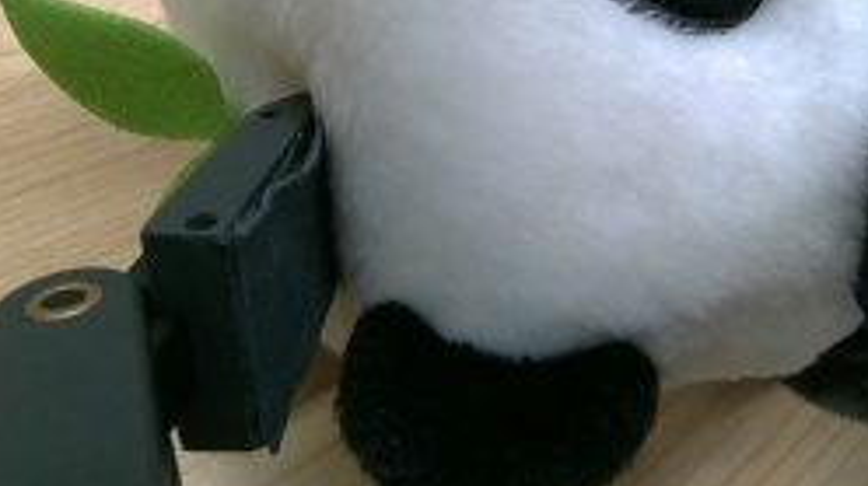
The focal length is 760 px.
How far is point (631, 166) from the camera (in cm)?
7.6
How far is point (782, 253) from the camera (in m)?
0.082
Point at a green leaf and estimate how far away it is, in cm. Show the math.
Pixel: (110, 64)
Edge pixels: (19, 37), (228, 106)
Size in the image = √((228 − 19)² + (106 − 37)²) = 220 px
Real size ≈ 3.5 cm
Distance from the camera = focal length × real size ÷ size in the image = 760 × 3.5 ÷ 220 = 12.1 cm
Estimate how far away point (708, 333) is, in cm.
8.5
